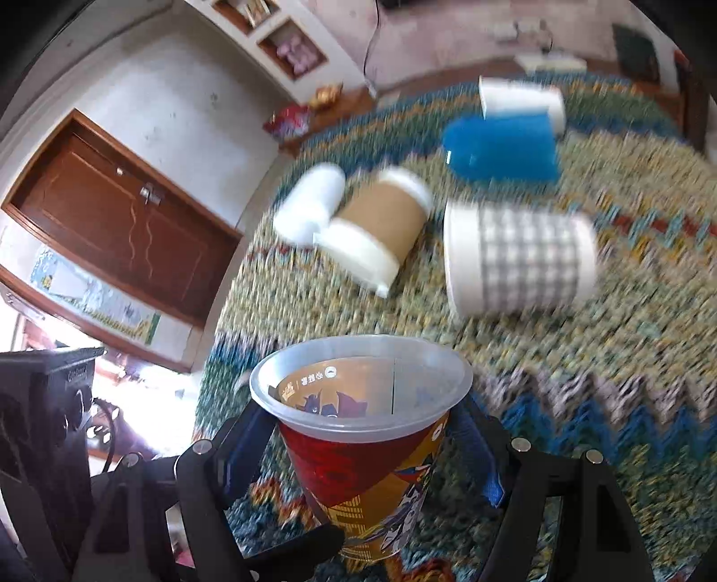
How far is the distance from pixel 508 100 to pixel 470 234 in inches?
7.39

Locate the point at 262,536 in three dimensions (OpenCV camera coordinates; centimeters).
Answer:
(-9.4, 20.8, 18.5)

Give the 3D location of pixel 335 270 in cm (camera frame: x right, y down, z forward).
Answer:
(-2.6, -4.4, 26.6)

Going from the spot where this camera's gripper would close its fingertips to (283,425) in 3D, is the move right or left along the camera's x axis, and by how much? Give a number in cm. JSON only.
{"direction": "left", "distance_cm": 2.7}

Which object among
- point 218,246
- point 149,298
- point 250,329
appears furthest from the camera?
point 218,246

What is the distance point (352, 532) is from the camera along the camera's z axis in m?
0.09

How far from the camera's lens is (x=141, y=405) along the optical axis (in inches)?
64.12

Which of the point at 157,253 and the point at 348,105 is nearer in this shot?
the point at 348,105

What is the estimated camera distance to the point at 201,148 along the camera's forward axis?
1.72 m

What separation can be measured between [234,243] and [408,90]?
6.062ft

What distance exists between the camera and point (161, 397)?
177.1 centimetres

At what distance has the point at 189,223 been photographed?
185.6 centimetres

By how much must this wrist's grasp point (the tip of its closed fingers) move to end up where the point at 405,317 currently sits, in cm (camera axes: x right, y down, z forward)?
(3.1, -3.5, 7.6)

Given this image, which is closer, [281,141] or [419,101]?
[419,101]

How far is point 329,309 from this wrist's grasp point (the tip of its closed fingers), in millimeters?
133

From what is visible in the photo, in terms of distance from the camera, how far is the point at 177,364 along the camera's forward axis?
172.1 centimetres

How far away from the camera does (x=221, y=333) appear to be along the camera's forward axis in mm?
350

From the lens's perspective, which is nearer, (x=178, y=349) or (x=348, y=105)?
(x=348, y=105)

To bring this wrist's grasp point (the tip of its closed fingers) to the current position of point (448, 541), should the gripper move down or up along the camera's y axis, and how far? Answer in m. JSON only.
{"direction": "down", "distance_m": 0.102}

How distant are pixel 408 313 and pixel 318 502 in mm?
147

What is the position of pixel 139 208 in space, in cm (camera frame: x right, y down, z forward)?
(-171.4, -82.4, 148.2)

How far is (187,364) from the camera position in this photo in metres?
1.81

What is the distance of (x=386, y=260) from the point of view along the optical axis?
0.18m

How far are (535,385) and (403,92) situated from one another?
5.053ft

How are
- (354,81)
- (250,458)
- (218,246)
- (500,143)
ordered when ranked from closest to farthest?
1. (250,458)
2. (500,143)
3. (354,81)
4. (218,246)

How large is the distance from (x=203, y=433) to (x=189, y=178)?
7.353 feet

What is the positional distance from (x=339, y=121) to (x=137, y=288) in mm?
1761
